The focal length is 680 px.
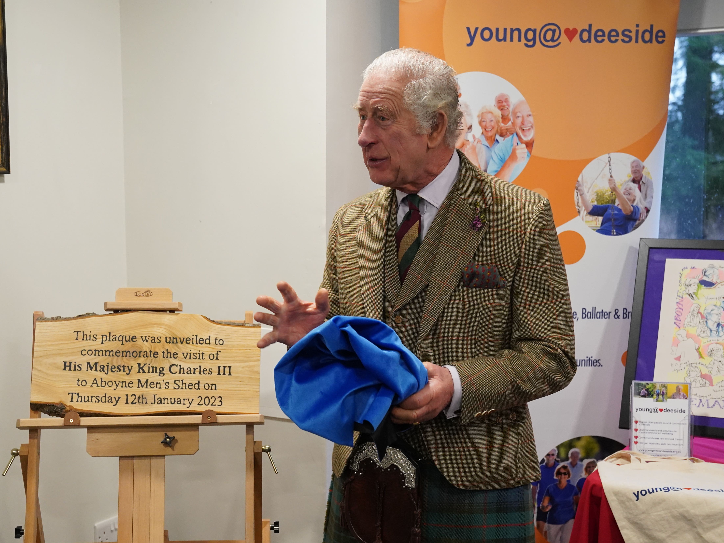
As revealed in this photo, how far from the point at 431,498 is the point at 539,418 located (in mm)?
1203

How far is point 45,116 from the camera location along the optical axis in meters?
2.55

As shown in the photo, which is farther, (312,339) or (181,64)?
(181,64)

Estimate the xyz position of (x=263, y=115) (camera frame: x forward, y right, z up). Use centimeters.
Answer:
(259, -38, 60)

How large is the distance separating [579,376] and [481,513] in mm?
1204

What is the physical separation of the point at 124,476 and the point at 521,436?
1180mm

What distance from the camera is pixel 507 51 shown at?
2.52 m

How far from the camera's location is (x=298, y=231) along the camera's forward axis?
256cm

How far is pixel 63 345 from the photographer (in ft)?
6.43

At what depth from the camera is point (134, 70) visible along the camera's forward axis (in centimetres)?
283

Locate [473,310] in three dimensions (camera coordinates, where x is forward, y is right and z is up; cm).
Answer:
(149, 24, -9)

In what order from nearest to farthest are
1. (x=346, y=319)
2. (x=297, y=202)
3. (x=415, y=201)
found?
(x=346, y=319), (x=415, y=201), (x=297, y=202)

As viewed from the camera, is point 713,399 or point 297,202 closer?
point 713,399

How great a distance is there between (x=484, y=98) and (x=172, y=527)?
84.4 inches

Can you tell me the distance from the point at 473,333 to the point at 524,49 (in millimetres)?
1444

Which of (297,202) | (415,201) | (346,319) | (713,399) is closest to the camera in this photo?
(346,319)

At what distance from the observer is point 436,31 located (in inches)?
99.6

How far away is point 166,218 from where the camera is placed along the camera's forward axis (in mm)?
2809

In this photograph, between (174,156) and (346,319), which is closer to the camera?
(346,319)

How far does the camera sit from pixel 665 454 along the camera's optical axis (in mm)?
1979

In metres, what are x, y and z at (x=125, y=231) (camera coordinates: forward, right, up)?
(2.91, -1.02, 0.17)

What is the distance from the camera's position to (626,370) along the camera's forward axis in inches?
88.7

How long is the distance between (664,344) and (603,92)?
3.06 ft
